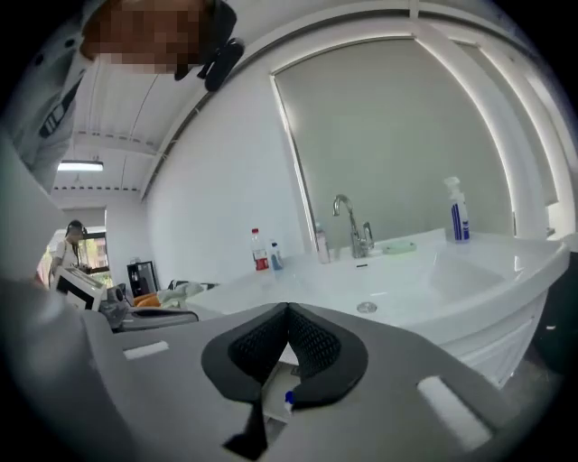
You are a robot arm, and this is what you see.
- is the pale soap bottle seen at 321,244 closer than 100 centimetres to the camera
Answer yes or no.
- Yes.
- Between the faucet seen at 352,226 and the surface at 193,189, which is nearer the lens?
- The faucet seen at 352,226.
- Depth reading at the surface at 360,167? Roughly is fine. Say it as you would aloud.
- Seventy centimetres.
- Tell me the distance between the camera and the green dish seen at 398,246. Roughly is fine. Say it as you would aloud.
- Forty-three centimetres.
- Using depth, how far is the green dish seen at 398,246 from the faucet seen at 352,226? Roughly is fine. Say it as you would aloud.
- Twenty centimetres.
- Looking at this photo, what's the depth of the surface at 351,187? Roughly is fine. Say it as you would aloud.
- Seventy-three centimetres.
